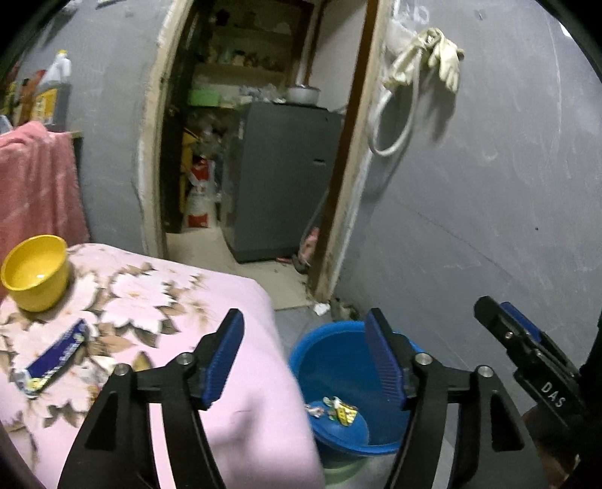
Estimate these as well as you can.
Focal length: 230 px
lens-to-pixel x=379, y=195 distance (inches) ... 33.6
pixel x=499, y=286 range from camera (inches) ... 17.1
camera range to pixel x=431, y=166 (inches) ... 24.3
